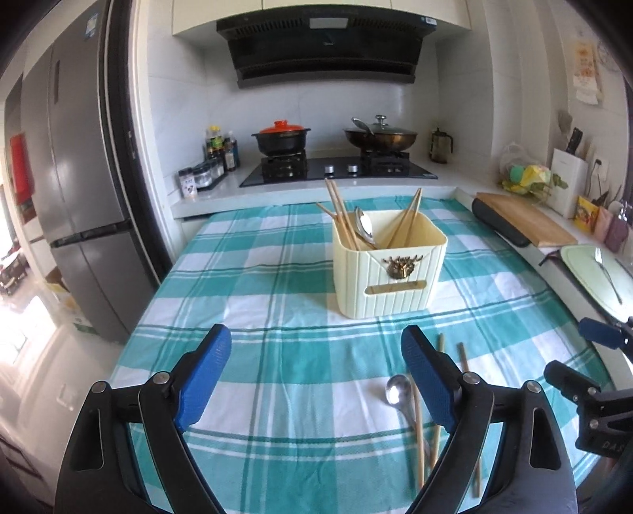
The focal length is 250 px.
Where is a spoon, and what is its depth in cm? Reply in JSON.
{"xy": [363, 223], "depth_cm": 38.3}
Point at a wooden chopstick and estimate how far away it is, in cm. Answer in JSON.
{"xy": [460, 345], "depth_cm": 29.9}
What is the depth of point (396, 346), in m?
0.32
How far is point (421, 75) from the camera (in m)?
0.94
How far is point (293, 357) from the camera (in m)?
0.32
